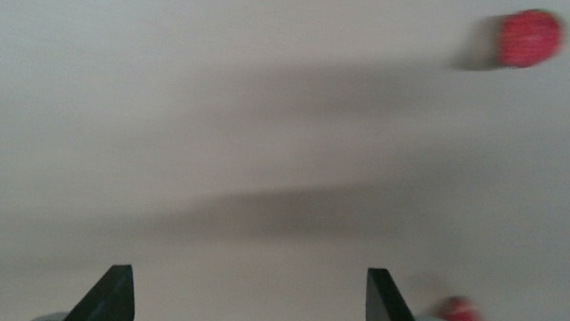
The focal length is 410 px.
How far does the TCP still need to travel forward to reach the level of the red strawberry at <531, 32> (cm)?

approximately 6.8 centimetres

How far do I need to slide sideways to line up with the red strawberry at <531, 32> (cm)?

right 14.7 centimetres

